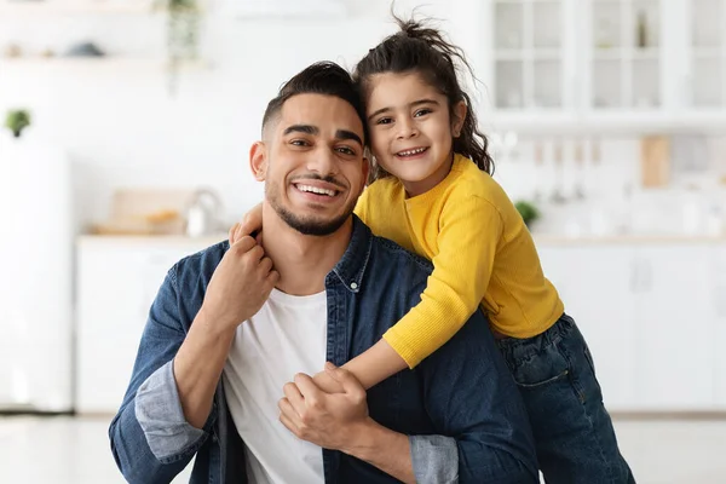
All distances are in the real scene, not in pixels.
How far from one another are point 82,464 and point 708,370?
3.17 m

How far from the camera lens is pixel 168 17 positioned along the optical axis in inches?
207

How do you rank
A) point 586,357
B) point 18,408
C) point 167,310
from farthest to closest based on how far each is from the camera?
point 18,408, point 586,357, point 167,310

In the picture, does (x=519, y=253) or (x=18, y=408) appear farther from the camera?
(x=18, y=408)

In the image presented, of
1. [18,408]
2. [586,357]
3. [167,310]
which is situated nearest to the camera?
[167,310]

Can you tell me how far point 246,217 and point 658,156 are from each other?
4070 millimetres

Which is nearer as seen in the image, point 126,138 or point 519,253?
point 519,253

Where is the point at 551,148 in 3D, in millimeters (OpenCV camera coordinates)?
(1138, -567, 5227)

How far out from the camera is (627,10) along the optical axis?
16.1ft

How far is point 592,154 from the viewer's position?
5.25 m

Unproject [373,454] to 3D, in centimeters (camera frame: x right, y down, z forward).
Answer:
(2, 34, 140)

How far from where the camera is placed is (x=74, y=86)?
17.4ft

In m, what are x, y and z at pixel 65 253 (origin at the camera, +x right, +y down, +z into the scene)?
(-1.63, 0.06, 4.74)

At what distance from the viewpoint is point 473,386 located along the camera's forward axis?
1.46 metres

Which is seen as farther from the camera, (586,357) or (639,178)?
(639,178)

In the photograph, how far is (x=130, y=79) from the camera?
5309mm

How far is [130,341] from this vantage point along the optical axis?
15.4 ft

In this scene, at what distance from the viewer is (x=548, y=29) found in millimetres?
4918

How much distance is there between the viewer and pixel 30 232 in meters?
4.70

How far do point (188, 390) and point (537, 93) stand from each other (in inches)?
153

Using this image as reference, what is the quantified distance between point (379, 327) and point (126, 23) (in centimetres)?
430

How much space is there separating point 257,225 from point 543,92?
3578 millimetres

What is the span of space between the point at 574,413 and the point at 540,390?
0.27 feet
